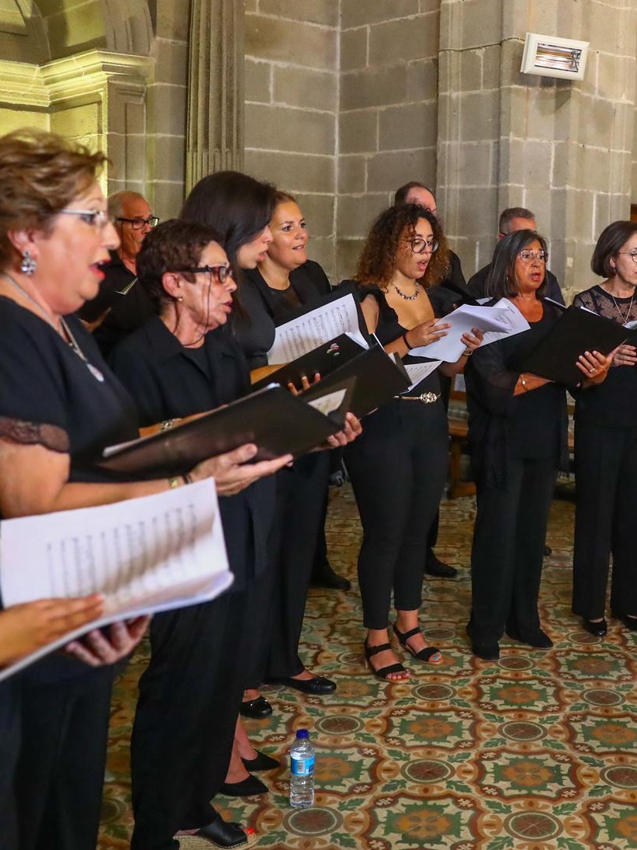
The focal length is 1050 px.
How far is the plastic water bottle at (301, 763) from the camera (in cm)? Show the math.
Edges: (301, 728), (301, 808)
Physical size ≈ 21.8 cm
Size in pixels = 808 - 728 = 80 px
Depth = focal length * physical size / size in pixels = 1050 * 21.8 / 80 = 286.1 cm
